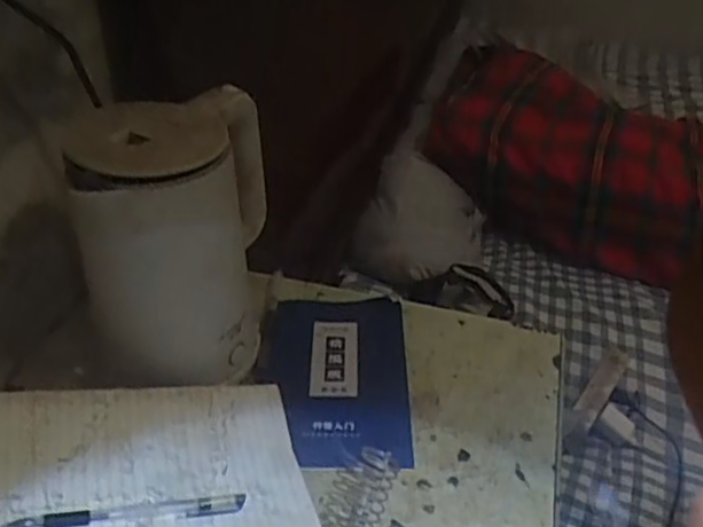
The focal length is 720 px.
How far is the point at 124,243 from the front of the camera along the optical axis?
564mm

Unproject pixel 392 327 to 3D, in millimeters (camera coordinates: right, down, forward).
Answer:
(43, 66, 739)

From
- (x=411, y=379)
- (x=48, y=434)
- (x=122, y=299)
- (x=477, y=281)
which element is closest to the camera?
(x=48, y=434)

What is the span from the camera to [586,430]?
3.304 ft

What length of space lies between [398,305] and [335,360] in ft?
0.308

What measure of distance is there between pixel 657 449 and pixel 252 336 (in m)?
0.660

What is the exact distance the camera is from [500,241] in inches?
52.45

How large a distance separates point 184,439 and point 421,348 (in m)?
0.252

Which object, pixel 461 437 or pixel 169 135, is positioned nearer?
pixel 169 135

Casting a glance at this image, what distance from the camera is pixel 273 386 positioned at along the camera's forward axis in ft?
2.140

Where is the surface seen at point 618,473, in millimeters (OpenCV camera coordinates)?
(377, 297, 993)

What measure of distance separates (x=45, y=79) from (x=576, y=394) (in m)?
0.823

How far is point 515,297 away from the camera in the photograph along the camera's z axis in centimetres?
125.6

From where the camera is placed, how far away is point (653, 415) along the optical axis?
3.475 ft

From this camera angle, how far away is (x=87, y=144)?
0.566 meters

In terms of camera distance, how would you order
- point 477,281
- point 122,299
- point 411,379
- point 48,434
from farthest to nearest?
point 477,281 > point 411,379 > point 122,299 > point 48,434

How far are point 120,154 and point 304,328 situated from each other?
267 mm

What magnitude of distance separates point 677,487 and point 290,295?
631 millimetres

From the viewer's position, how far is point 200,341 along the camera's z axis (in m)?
0.632

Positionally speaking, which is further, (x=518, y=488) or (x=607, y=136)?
(x=607, y=136)

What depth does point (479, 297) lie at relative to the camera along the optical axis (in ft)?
3.987

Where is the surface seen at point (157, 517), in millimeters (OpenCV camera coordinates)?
(-140, 184, 529)

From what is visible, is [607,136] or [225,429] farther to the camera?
[607,136]
